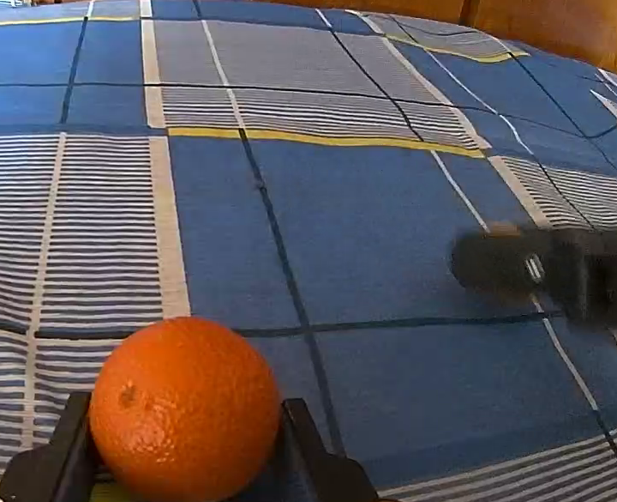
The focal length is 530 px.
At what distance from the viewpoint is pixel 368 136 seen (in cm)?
25.4

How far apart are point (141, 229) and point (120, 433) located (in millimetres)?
92

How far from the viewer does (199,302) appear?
15.0cm

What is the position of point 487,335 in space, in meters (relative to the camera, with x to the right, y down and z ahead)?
(0.061, 0.027, 0.170)

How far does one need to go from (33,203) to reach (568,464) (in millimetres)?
194

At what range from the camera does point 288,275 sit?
0.168m

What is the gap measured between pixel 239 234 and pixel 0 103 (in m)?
0.136

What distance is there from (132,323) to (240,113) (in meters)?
0.135

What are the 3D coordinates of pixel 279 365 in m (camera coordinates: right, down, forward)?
(-0.007, 0.031, 0.141)

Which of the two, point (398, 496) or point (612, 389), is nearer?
point (398, 496)

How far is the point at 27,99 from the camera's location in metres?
0.214

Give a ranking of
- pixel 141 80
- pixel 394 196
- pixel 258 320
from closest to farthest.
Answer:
1. pixel 258 320
2. pixel 394 196
3. pixel 141 80

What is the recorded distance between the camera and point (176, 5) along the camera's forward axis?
0.350 meters

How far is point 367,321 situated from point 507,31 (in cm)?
48.7

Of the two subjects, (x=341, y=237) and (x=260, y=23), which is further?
(x=260, y=23)

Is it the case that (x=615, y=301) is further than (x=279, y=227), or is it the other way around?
(x=279, y=227)

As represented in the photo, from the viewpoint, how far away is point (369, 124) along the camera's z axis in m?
0.264

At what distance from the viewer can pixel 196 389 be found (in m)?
0.093

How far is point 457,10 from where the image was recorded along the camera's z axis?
0.486 metres

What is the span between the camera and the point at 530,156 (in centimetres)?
28.6

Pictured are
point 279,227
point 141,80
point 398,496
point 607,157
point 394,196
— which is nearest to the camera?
point 398,496

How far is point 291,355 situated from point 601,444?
4.22 inches

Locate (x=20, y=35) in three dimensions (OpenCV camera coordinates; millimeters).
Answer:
(-171, -138, 271)
